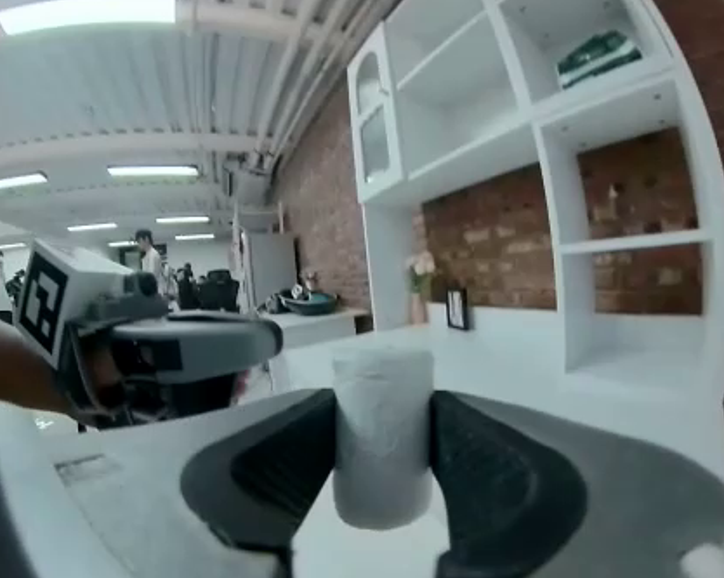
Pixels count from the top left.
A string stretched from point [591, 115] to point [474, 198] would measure 59 cm.
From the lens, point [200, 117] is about 251 cm away.
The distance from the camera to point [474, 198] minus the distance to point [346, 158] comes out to -93 cm.
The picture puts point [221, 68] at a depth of 184 cm.
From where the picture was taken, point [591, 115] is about 32 cm away.
